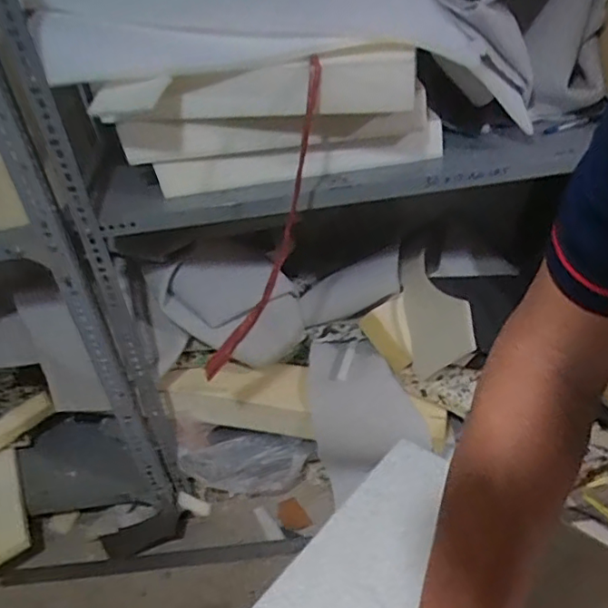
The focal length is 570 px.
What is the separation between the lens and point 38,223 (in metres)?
0.918

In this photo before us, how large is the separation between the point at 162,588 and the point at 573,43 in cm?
139.8

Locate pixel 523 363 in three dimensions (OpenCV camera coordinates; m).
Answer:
(0.133, 0.036, 0.347)

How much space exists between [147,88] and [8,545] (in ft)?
3.357

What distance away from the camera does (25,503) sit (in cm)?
135.0

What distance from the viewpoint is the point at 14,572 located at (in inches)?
49.97

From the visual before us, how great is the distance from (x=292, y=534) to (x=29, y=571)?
1.961ft

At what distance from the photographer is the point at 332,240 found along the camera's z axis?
131.8 centimetres

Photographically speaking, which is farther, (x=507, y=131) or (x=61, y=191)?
(x=507, y=131)

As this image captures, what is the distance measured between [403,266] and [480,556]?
112.7cm

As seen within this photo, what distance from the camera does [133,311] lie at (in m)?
1.194

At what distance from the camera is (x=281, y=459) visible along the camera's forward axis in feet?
4.402

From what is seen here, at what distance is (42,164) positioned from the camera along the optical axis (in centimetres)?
86.0

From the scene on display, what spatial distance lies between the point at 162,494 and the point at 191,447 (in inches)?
5.73

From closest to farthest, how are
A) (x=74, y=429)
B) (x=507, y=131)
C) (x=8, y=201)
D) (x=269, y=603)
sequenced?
(x=269, y=603) → (x=8, y=201) → (x=507, y=131) → (x=74, y=429)

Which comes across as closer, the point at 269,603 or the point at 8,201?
the point at 269,603

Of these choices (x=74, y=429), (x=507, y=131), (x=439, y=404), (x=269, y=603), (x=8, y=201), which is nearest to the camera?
(x=269, y=603)

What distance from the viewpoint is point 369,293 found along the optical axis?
142.6cm

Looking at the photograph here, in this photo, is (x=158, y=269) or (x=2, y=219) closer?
(x=2, y=219)

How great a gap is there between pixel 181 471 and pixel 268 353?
338 millimetres

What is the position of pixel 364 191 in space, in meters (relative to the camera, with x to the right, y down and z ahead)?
(0.105, -0.197, 0.997)

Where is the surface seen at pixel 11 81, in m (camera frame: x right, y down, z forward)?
(-0.393, -0.299, 0.768)

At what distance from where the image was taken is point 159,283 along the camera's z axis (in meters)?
1.193
